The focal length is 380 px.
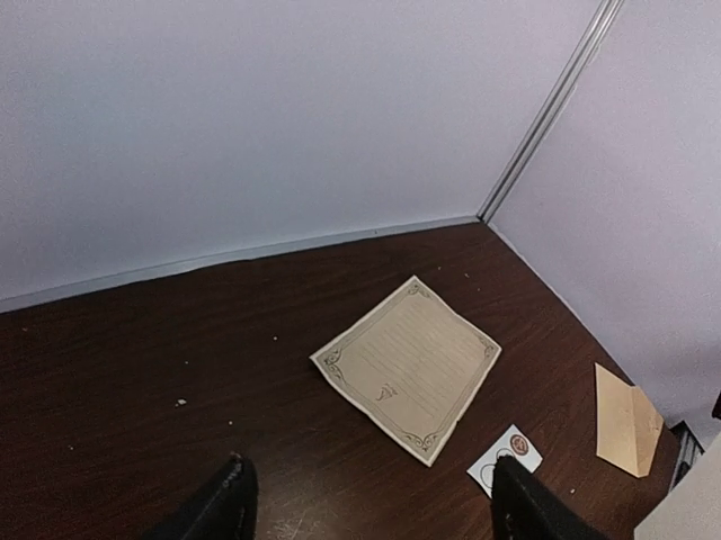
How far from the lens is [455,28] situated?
45.2 centimetres

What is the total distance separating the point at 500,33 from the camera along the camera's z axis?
499 millimetres

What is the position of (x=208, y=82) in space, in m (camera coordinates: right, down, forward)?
(-0.167, -0.206, 0.332)

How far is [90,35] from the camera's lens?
0.222m

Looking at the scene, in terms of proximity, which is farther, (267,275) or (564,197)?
(564,197)

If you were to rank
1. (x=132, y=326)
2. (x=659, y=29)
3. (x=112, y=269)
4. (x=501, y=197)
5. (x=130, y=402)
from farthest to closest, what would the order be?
(x=501, y=197) > (x=659, y=29) > (x=112, y=269) > (x=132, y=326) > (x=130, y=402)

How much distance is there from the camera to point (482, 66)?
540 millimetres

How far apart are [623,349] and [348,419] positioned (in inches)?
26.21

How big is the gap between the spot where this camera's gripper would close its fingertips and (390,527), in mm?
302

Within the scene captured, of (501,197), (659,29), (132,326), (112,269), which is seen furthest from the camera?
(501,197)

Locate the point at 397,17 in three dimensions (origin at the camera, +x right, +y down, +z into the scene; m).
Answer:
(0.033, -0.328, 0.394)

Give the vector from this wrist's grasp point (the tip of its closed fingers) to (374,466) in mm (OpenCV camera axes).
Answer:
(3, 143, 276)

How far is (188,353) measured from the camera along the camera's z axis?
382 mm

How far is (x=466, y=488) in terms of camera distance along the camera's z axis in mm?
382

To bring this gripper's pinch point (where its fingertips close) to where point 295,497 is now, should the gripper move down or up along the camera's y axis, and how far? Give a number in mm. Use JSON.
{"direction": "down", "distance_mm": 154}

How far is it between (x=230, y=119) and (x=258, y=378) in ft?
0.954

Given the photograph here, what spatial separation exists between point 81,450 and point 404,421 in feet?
1.146

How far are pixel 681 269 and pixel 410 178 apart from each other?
0.580 meters

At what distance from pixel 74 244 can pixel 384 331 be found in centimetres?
41.4

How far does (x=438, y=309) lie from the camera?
582 mm

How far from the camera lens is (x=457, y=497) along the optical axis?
37.1 centimetres

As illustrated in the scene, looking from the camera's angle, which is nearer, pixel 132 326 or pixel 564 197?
pixel 132 326

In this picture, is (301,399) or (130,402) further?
(301,399)

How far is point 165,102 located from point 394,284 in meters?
0.414

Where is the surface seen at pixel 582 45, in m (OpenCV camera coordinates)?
(0.454, -0.505, 0.617)

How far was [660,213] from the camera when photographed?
604mm

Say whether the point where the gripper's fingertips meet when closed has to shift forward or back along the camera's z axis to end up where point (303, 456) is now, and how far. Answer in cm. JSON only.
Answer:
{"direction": "forward", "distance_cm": 25.9}
